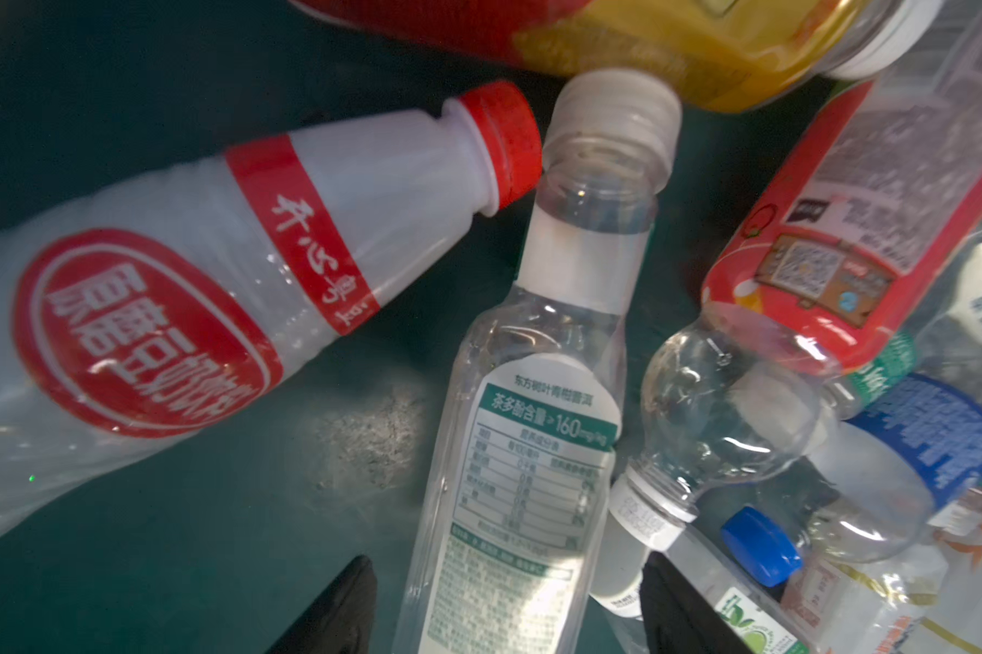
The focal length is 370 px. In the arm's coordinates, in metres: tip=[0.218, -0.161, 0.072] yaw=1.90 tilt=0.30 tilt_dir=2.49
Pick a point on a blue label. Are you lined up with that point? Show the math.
Blue label: pixel (933, 428)
Spot straight below the gripper: (500, 550)
Gap right in the picture ≈ 0.198 m
Gap up in the picture ≈ 0.000 m
Picture right, in the arm's axes = (cos(yaw), sin(yaw)) = (cos(1.90), sin(1.90)) = (-0.323, 0.946)
Picture up, in the arm's axes = (-sin(yaw), cos(yaw)) = (-0.946, -0.323)
Move = gap right × picture right + gap up × picture up = 0.198 × (-0.323, 0.946) + 0.000 × (-0.946, -0.323) = (-0.064, 0.187) m
New position = tip + move = (0.218, -0.161) + (-0.064, 0.187) = (0.154, 0.026) m
Distance to move = √((-0.064)² + 0.187²) = 0.198 m
Lined up (within 0.02 m)? 0.198 ≥ 0.02, so no
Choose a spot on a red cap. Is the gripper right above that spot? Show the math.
Red cap: pixel (497, 105)
Spot straight below the gripper: (500, 550)
Gap right in the picture ≈ 0.006 m
Gap up in the picture ≈ 0.105 m
Picture right, in the arm's axes = (cos(yaw), sin(yaw)) = (cos(1.90), sin(1.90)) = (-0.323, 0.946)
Picture up, in the arm's axes = (-sin(yaw), cos(yaw)) = (-0.946, -0.323)
Move = gap right × picture right + gap up × picture up = 0.006 × (-0.323, 0.946) + 0.105 × (-0.946, -0.323) = (-0.101, -0.028) m
New position = tip + move = (0.218, -0.161) + (-0.101, -0.028) = (0.117, -0.189) m
Distance to move = √((-0.101)² + (-0.028)²) = 0.105 m
Lined up (within 0.02 m)? 0.105 ≥ 0.02, so no
